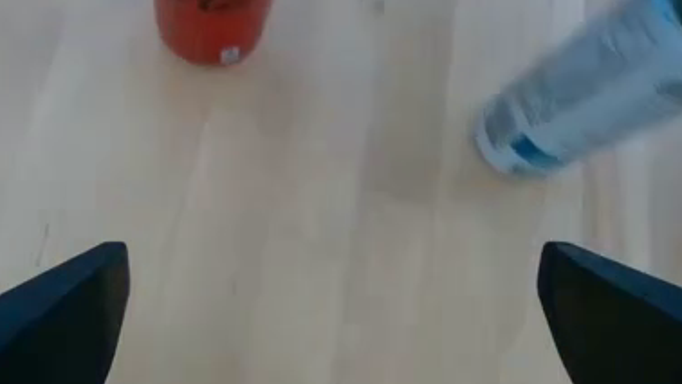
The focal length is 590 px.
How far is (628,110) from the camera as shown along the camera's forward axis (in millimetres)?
266

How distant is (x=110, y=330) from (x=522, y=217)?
0.31 meters

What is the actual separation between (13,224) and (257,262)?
129mm

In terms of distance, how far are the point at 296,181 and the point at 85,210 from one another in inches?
4.59

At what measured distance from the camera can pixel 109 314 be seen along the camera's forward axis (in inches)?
3.74

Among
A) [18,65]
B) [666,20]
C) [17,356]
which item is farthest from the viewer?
[18,65]

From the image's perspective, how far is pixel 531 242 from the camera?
363 mm

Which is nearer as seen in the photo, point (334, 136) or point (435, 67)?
point (334, 136)

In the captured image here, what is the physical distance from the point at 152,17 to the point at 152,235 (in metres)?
0.13

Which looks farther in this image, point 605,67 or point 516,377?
point 516,377

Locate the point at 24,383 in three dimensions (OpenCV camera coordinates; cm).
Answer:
(-4.0, 2.4, 7.0)

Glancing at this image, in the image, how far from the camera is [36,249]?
0.939ft

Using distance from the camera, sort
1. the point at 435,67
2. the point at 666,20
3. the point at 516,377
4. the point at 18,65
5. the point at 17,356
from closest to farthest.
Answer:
the point at 17,356
the point at 666,20
the point at 18,65
the point at 516,377
the point at 435,67

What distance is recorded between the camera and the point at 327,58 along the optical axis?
0.36 metres

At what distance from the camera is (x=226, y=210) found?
0.32m

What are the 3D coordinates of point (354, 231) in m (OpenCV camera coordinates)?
(0.007, 0.022, 0.335)

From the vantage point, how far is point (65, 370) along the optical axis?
0.08 meters

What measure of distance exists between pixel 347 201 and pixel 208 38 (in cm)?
11.9

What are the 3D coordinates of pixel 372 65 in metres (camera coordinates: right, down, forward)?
(0.019, -0.079, 0.364)

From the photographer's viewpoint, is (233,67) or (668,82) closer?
(668,82)

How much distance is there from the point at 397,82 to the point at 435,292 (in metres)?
0.13

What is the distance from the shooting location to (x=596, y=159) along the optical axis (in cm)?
39.0

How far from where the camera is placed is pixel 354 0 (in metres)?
0.37
